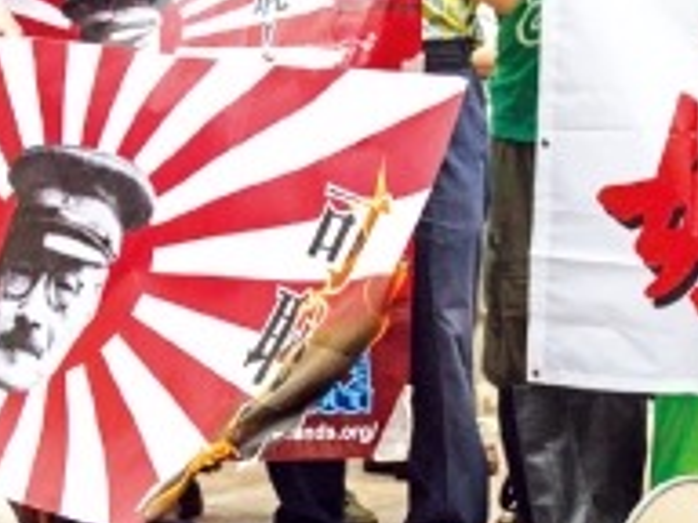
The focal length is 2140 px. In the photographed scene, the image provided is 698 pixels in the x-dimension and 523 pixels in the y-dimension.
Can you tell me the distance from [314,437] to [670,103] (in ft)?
3.08

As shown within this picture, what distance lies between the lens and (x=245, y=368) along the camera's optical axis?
253cm

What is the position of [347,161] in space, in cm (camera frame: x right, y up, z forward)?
(0, 12, 261)

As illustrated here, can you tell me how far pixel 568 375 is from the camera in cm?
420

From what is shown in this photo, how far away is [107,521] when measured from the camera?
94.5 inches

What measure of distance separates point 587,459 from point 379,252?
1.91 metres

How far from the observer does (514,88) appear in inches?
178

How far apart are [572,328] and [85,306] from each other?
5.70 feet

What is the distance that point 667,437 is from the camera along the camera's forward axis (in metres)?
4.35

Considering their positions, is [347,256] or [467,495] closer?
[347,256]

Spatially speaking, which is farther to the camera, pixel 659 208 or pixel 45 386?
pixel 659 208

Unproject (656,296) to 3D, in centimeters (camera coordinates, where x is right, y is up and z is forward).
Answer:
(59, -7, 412)

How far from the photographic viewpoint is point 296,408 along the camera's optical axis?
9.02 feet

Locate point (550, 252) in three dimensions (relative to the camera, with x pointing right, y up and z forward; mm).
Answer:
(396, 18, 4204)

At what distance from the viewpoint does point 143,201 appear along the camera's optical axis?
8.86 feet

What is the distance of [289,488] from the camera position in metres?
4.32

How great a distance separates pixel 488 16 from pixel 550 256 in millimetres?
520

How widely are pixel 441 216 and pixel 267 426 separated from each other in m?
1.50

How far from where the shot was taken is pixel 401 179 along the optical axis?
2592 millimetres

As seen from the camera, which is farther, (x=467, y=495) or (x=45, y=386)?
(x=467, y=495)

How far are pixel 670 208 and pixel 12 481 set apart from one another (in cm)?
192
